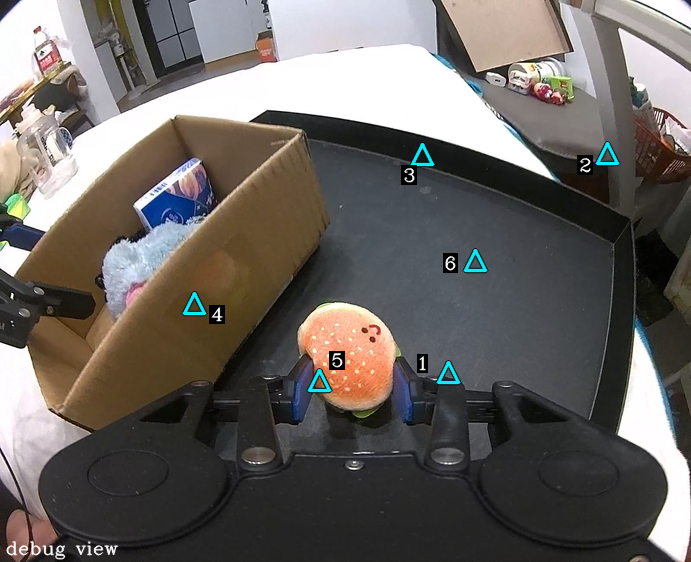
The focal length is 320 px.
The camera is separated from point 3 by 11.4 inches.
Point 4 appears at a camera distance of 5.8 inches.
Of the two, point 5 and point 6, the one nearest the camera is point 5.
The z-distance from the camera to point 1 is 7.4 inches.
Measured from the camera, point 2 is 14.2 inches away.
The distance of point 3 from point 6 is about 4.9 inches.
